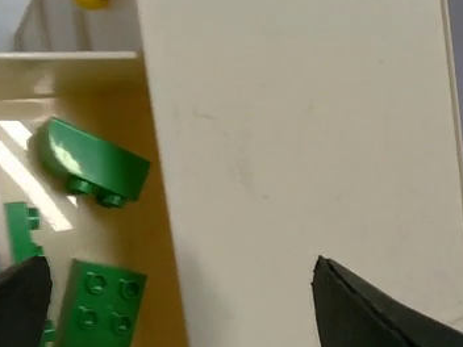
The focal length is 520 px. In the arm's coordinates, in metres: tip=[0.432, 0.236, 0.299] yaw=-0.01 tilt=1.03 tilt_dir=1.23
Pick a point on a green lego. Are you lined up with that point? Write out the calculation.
Green lego: pixel (101, 301)
Going straight down, the gripper lands at: (93, 258)
Error right in the image ≈ 0.005 m
Error up in the image ≈ -0.019 m
Image right, in the arm's axes = (cos(yaw), sin(yaw)) = (cos(-0.01), sin(-0.01)) = (1.000, -0.010)
Image up, in the arm's axes = (-sin(yaw), cos(yaw)) = (0.010, 1.000)
Move = error right × image right + error up × image up = 0.005 × (1.000, -0.010) + (-0.019) × (0.010, 1.000) = (0.005, -0.019) m
Target = tip + move = (0.432, 0.236) + (0.005, -0.019) = (0.437, 0.217) m
Length of the move = √(0.005² + (-0.019)²) = 0.01965 m
Lined up (within 0.02 m)? 0.01965 < 0.02, so yes
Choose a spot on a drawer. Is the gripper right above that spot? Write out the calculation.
Drawer: pixel (283, 13)
Going straight down, the gripper lands at: (93, 258)
Error right in the image ≈ 0.063 m
Error up in the image ≈ 0.104 m
Image right, in the arm's axes = (cos(yaw), sin(yaw)) = (cos(-0.01), sin(-0.01)) = (1.000, -0.010)
Image up, in the arm's axes = (-sin(yaw), cos(yaw)) = (0.010, 1.000)
Move = error right × image right + error up × image up = 0.063 × (1.000, -0.010) + 0.104 × (0.010, 1.000) = (0.064, 0.103) m
Target = tip + move = (0.432, 0.236) + (0.064, 0.103) = (0.496, 0.339) m
Length of the move = √(0.064² + 0.103²) = 0.121 m
Lined up (within 0.02 m)? 0.121 ≥ 0.02, so no
